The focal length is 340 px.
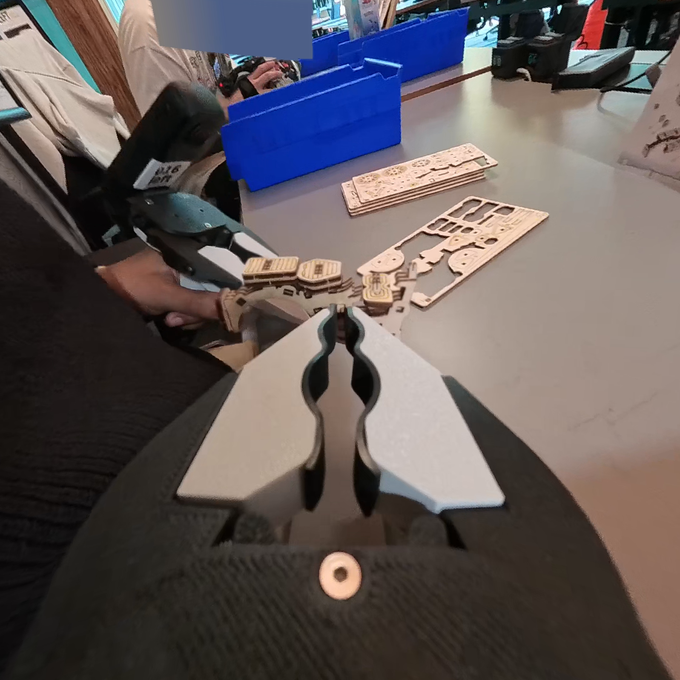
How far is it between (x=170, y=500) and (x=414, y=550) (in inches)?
1.76

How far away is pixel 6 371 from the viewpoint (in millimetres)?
147

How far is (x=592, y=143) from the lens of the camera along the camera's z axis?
40.0 cm

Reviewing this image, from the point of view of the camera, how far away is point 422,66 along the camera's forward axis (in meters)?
0.892

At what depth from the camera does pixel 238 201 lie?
110.8cm

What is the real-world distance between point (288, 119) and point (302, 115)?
0.073 feet

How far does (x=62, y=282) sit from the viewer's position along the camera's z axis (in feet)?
0.645

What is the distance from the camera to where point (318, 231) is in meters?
0.416

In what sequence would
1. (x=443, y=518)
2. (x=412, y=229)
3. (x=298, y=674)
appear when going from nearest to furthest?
(x=298, y=674), (x=443, y=518), (x=412, y=229)

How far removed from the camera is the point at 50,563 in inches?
5.36

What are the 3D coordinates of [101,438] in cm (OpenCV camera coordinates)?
(-11.3, 4.6, 16.3)

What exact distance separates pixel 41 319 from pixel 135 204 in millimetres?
117

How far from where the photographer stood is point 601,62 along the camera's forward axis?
0.541 meters

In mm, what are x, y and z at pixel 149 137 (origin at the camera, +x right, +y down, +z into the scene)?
(-129, -137, 231)

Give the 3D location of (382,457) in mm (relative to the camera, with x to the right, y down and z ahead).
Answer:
(9, 25, 72)

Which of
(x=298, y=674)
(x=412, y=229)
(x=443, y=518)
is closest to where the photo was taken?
(x=298, y=674)

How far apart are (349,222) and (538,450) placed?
0.325 meters

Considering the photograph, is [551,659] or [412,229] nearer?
[551,659]

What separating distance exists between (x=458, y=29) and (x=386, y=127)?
0.591 metres

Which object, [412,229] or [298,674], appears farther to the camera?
[412,229]

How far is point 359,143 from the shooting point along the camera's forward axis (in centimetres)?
55.6

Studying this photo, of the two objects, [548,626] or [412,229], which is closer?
[548,626]

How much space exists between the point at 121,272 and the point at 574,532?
313mm
